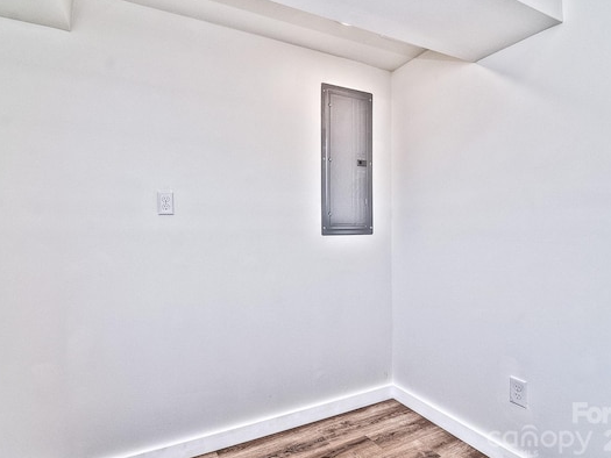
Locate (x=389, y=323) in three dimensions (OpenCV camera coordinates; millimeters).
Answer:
(560, 628, 2409)

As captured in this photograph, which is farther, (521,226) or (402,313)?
(402,313)

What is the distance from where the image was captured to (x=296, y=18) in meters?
1.77

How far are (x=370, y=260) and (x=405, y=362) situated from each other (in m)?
0.69

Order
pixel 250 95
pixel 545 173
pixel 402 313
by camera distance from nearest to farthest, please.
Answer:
pixel 545 173 → pixel 250 95 → pixel 402 313

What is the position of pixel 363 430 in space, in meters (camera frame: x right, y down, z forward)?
(0.33, 1.12, 2.04)

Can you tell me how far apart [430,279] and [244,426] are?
4.28ft

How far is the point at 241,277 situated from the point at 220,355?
0.41 m

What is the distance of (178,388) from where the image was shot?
71.7 inches

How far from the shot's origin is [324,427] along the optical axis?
6.83ft

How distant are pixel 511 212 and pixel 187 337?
1673mm

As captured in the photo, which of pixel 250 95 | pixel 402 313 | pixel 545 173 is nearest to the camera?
pixel 545 173

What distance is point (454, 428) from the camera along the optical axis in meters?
1.97

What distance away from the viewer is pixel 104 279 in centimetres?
167

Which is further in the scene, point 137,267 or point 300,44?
point 300,44

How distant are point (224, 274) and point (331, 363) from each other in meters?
0.86

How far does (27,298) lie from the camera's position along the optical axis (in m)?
1.56

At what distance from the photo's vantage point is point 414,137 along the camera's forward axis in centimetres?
223

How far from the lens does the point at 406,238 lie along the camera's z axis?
2.30 m

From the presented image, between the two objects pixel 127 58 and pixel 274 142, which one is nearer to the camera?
pixel 127 58

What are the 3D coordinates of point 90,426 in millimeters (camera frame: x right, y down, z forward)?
(-947, 870, 1665)

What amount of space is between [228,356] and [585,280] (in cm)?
166

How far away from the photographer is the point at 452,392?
201 cm
